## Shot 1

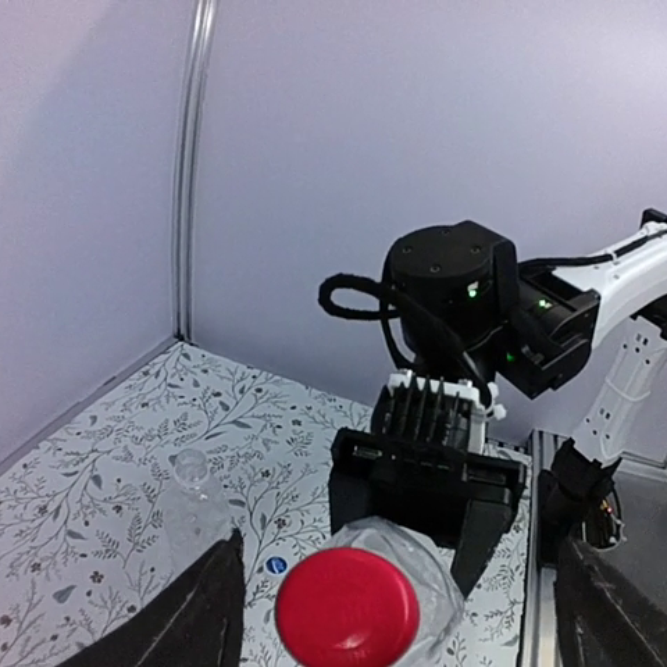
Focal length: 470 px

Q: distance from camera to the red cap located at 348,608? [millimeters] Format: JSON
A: {"result_mm": 89}
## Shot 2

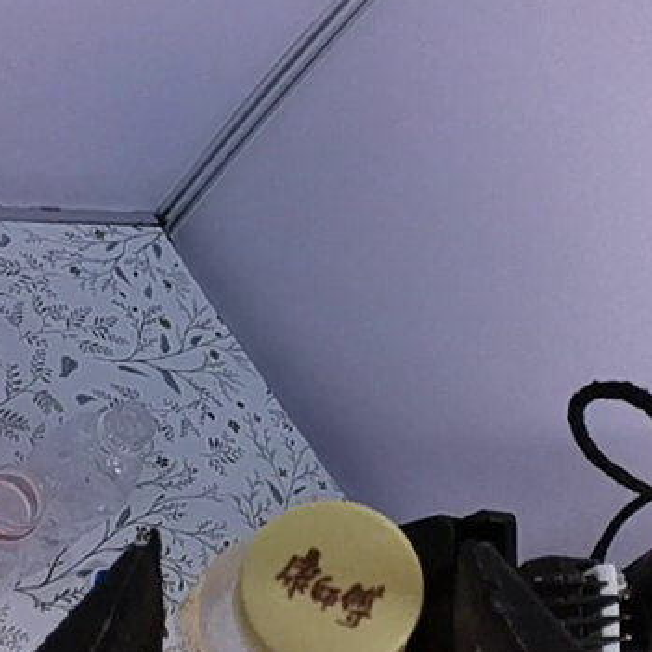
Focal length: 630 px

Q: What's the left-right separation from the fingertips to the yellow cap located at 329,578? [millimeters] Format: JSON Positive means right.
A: {"right_mm": 3}
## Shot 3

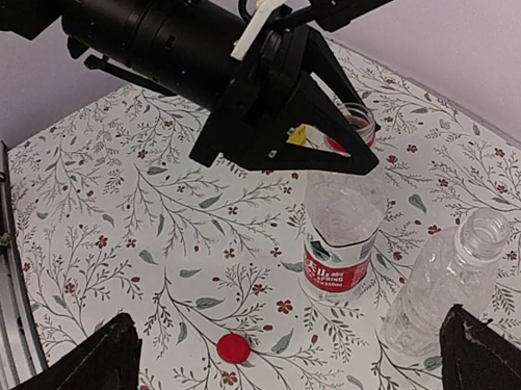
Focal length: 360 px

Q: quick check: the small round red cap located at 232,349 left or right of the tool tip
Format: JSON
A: {"result": "left"}
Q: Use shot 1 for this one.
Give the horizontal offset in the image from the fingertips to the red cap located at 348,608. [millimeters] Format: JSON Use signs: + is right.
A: {"right_mm": -11}
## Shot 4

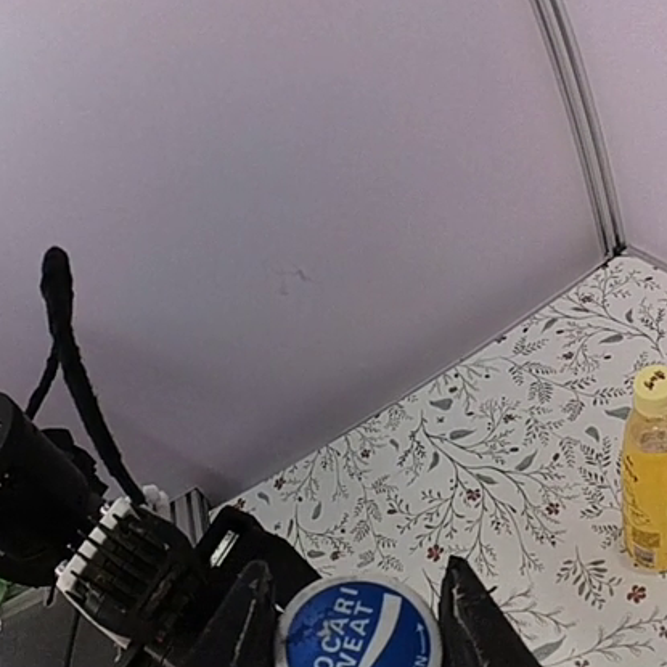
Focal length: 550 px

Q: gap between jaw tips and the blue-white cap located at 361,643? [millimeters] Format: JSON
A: {"result_mm": 15}
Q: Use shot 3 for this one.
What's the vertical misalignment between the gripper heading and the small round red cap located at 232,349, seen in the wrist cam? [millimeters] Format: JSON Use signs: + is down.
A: {"down_mm": 222}
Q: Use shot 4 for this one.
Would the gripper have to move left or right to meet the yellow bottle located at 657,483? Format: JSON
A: {"result": "right"}
